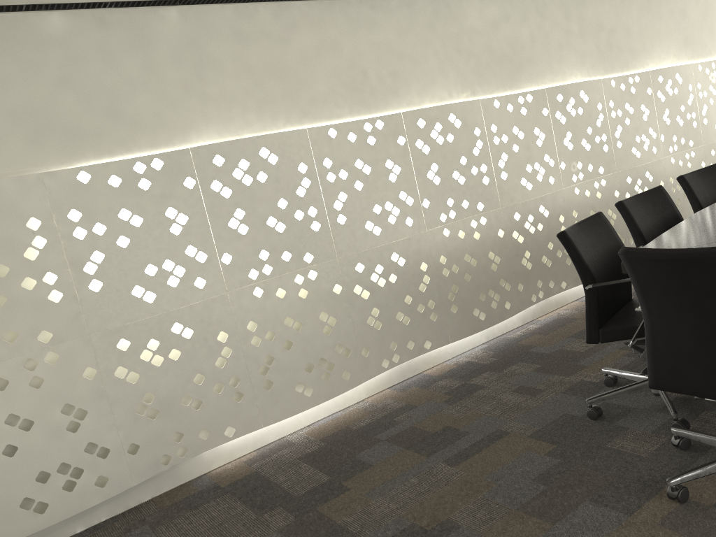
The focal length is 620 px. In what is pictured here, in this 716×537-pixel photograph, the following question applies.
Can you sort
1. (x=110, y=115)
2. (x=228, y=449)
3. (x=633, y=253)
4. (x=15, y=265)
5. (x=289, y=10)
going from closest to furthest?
(x=633, y=253) < (x=15, y=265) < (x=110, y=115) < (x=228, y=449) < (x=289, y=10)

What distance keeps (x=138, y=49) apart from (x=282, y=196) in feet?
2.86

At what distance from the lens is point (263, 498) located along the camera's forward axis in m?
2.41

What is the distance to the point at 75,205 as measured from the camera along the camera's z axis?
243cm

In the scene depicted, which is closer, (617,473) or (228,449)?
(617,473)

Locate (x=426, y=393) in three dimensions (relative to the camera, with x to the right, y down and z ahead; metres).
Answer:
(0.35, 0.63, 3.12)

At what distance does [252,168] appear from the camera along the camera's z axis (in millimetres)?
2823

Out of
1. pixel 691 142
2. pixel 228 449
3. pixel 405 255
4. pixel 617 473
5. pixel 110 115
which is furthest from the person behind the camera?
pixel 691 142

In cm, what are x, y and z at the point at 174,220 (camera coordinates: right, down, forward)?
(-78, -20, 264)

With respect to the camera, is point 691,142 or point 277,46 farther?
point 691,142

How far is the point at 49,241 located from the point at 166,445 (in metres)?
0.96

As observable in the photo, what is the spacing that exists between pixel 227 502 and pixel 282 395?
0.58 meters

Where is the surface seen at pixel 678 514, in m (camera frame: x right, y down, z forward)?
(0.90, 0.69, 1.75)

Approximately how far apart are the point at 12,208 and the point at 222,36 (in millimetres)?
1188

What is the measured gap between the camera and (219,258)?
275 centimetres

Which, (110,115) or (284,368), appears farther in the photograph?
(284,368)

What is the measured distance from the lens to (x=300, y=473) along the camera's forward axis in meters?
2.55

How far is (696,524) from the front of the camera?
169 centimetres

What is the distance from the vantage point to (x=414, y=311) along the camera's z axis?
3359 mm

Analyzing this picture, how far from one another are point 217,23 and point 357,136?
0.85 metres

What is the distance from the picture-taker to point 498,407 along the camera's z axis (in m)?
2.75

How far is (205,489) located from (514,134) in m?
2.65

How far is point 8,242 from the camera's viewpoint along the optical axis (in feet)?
7.53
